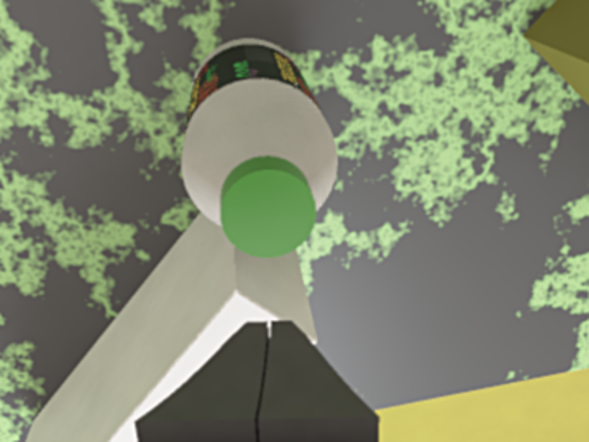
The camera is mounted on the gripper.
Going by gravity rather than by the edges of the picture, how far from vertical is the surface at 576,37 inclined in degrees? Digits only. 0
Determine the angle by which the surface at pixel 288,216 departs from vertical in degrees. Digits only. 90
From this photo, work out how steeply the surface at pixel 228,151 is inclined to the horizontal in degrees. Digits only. 62
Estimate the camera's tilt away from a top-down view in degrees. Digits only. 25
